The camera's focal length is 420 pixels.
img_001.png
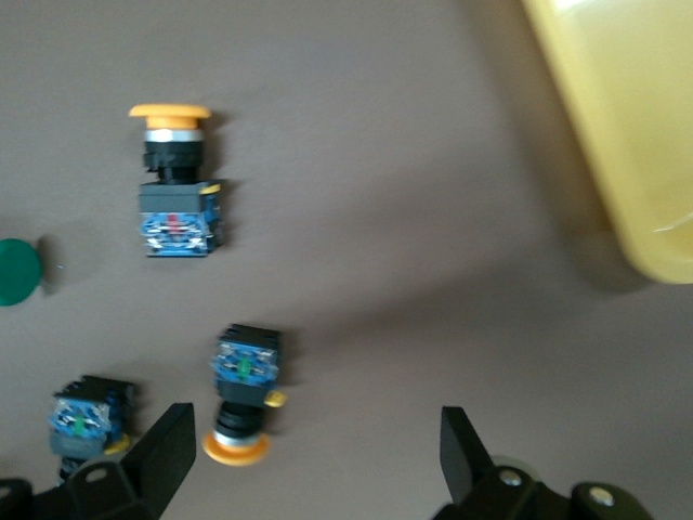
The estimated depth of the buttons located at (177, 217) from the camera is 22.0cm.
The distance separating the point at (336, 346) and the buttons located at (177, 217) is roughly 12.0cm.
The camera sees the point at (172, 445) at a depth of 13.1cm.
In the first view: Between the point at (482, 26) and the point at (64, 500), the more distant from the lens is the point at (482, 26).
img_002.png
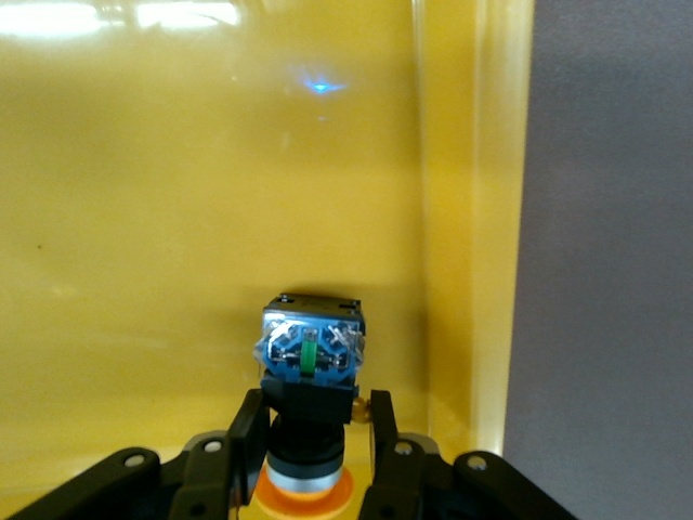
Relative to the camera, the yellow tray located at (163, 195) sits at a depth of 14.9cm.
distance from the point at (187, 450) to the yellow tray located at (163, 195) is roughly 8.6cm
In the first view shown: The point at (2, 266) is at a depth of 22.6cm.
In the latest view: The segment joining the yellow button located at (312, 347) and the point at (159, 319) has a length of 6.9cm.
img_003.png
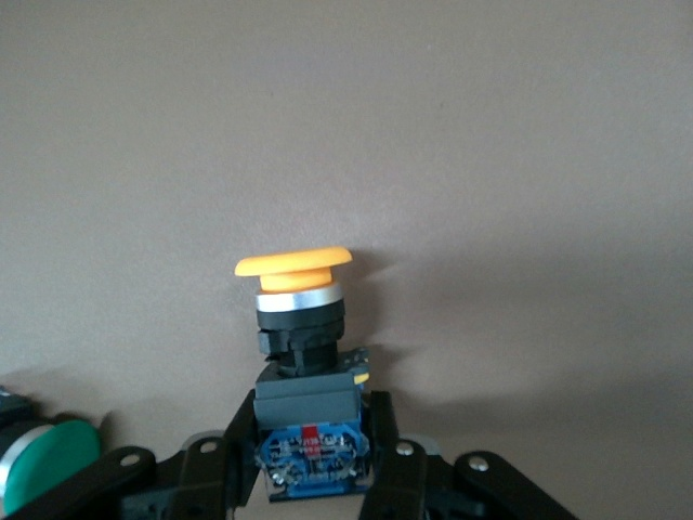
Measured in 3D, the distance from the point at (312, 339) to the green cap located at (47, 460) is 11.5cm.
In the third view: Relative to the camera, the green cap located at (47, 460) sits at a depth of 15.7cm.
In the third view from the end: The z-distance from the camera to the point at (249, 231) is 25.0cm.
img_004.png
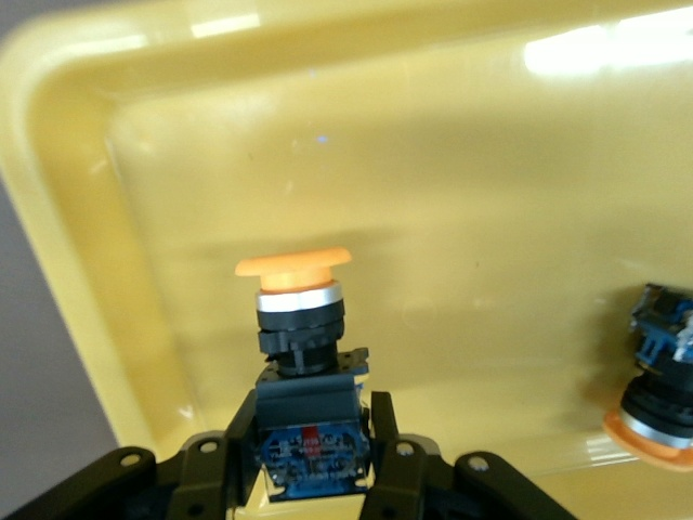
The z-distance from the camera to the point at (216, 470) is 10.6cm.
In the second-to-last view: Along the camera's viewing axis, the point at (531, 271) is 15.3cm out.
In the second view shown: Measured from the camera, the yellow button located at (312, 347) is 14.8cm away.
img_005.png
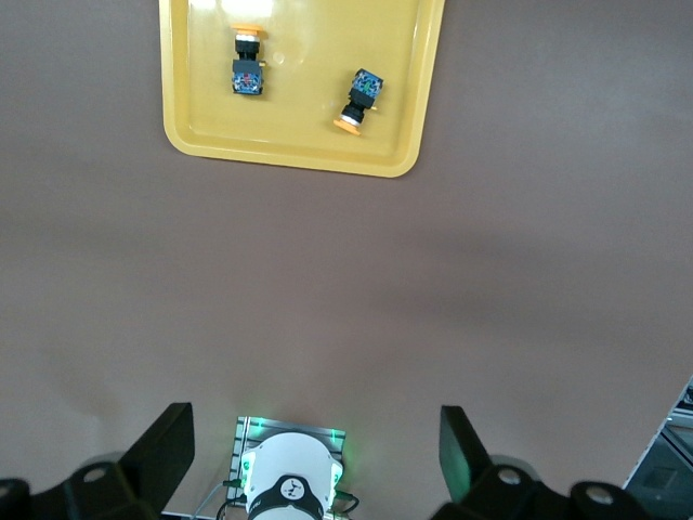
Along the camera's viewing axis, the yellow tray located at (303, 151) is 57.5cm out.
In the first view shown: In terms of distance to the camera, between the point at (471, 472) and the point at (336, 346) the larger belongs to the point at (336, 346).
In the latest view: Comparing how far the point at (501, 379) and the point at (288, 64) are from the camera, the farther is the point at (501, 379).
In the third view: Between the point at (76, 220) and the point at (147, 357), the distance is 7.0cm.
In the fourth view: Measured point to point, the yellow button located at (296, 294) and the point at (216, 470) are 5.5cm apart.
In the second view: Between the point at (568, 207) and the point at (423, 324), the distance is 7.2cm.
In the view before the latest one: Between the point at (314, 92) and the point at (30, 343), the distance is 17.2cm.
